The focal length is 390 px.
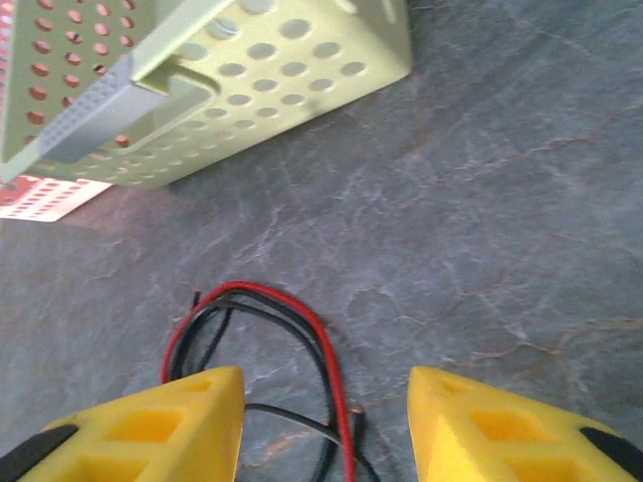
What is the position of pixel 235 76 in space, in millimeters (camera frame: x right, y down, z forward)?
(-32, -57, 138)

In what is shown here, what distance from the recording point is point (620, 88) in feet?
0.356

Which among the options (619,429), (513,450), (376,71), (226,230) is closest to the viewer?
(513,450)

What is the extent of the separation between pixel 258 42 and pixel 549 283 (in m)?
0.114

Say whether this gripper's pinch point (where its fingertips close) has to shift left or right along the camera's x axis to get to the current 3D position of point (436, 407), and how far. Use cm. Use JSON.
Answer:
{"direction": "right", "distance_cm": 2.0}

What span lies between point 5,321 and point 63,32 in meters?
0.399

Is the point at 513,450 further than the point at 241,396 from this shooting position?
No

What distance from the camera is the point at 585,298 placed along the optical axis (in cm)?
10.8

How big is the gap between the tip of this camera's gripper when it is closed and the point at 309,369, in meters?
0.077

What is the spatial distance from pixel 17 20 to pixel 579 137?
0.932ft

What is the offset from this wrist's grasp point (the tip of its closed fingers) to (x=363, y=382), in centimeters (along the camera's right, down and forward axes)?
(1.4, 2.0, 5.7)

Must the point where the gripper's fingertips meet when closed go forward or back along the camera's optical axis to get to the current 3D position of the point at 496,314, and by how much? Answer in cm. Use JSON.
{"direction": "forward", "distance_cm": 2.9}

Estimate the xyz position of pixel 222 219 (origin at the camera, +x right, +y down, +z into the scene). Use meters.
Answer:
(-0.057, -0.010, 0.218)

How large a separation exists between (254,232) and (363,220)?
2.59 inches

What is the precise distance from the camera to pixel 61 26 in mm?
236

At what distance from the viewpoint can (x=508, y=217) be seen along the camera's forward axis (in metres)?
0.123

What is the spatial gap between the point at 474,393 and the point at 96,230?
33.7cm

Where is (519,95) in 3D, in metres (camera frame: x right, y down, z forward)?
(0.062, -0.046, 0.125)

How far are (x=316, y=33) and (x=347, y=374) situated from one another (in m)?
0.122

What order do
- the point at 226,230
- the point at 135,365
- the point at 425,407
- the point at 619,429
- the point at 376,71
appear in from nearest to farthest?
the point at 425,407, the point at 619,429, the point at 376,71, the point at 226,230, the point at 135,365

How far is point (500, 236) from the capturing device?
0.124 m

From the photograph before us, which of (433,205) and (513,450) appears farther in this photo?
(433,205)

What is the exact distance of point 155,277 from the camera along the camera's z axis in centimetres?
25.7

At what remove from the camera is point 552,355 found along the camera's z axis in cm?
11.2

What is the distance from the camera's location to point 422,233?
5.57 inches

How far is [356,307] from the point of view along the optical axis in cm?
15.6

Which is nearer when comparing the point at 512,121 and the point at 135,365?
the point at 512,121
